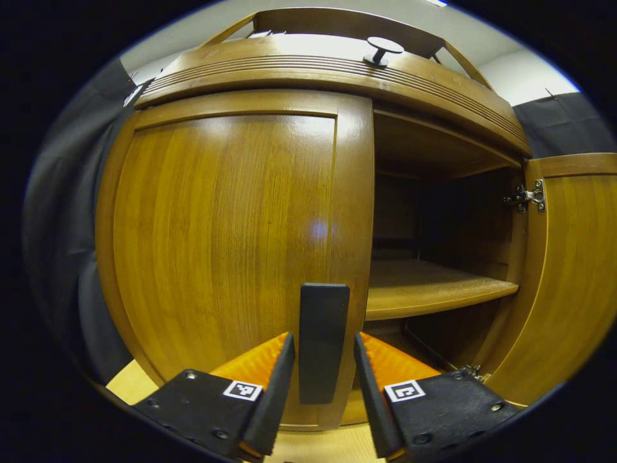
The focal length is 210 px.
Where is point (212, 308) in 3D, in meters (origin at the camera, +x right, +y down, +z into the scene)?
(-0.082, 0.072, 0.149)

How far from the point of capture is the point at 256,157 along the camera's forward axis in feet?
0.479

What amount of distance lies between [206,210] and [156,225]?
0.176 ft

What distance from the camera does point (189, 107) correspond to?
0.448 ft

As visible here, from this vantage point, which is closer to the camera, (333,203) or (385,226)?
(333,203)

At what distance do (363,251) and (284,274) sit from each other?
0.064 meters

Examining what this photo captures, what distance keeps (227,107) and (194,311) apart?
20.3 centimetres

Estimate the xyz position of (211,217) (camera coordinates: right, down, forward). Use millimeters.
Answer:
(-75, -13, 146)

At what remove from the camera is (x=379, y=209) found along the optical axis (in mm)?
492

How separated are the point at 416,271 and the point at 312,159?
12.34 inches

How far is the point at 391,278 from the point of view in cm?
29.6

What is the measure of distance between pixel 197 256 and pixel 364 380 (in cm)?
14.9

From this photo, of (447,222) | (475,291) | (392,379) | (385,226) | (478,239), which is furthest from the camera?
(385,226)

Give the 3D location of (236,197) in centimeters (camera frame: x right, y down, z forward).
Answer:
(-5.4, -2.9, 14.7)

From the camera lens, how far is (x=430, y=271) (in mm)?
337

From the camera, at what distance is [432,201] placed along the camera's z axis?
1.447 ft

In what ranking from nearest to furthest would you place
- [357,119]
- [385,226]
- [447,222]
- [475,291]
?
1. [357,119]
2. [475,291]
3. [447,222]
4. [385,226]

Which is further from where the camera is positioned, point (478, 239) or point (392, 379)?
point (478, 239)

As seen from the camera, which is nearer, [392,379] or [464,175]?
[392,379]

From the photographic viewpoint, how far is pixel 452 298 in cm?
18.5

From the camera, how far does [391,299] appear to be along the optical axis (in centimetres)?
20.2

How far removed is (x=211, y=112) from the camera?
13.9cm

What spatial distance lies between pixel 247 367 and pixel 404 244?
1.688 ft
